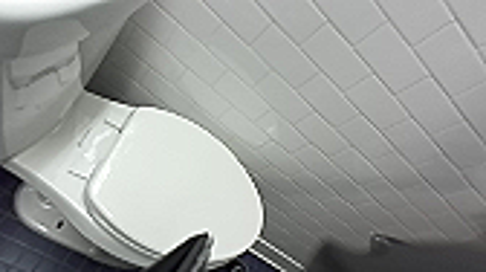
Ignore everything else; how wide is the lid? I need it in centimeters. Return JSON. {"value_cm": 39}
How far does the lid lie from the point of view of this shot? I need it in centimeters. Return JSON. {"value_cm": 58}
